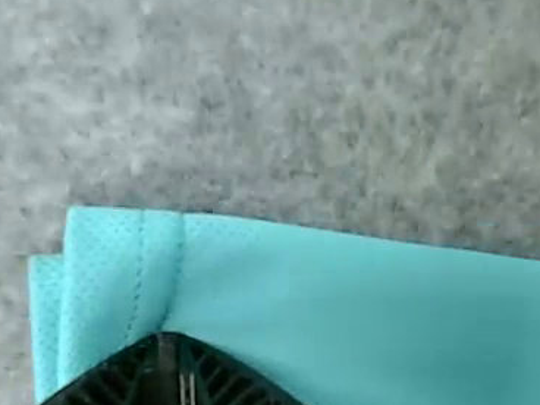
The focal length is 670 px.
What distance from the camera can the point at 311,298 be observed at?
0.12 m

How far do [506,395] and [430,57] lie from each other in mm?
62

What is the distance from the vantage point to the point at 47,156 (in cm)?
11.2

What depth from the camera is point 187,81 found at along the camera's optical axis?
0.367 ft

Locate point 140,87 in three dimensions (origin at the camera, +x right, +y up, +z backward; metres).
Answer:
(-0.022, 0.019, -0.111)

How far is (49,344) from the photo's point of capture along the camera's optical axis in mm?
116

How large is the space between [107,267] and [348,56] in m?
0.05

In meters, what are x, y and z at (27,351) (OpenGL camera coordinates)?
(-0.045, -0.028, -0.119)

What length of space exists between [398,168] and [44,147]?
0.200ft

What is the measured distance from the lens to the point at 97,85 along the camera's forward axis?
0.11 m

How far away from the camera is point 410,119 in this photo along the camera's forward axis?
0.12 m

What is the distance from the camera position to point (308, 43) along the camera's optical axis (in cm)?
11.3

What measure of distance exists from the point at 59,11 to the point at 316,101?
0.04 m

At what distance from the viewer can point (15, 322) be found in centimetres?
11.7

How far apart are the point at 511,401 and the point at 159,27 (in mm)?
92

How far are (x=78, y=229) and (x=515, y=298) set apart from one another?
7.8cm

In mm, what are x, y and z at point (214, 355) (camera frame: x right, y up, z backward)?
(-10, -27, -115)

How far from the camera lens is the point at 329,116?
4.56 inches
